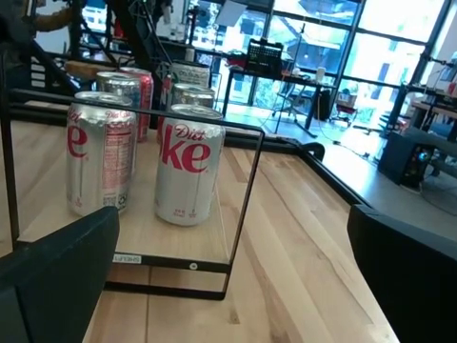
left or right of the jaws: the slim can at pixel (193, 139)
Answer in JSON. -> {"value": "left"}
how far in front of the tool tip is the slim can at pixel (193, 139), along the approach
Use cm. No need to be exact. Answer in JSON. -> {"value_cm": 20}
